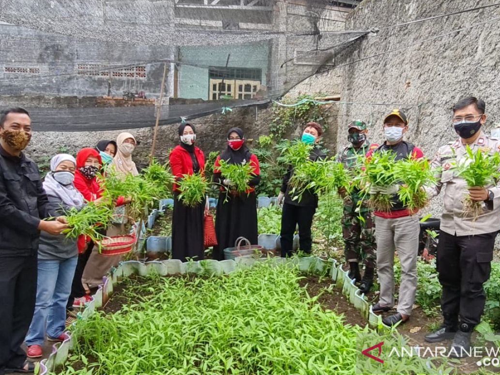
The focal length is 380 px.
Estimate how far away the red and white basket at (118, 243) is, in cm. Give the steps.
Edges: (100, 244), (136, 241)
True size ≈ 32.7 cm
Size in the image = sqrt((136 - 100)^2 + (244 - 241)^2) = 36 px
Distance = focal length * true size / size in the image = 380 * 32.7 / 36 = 345.2 cm
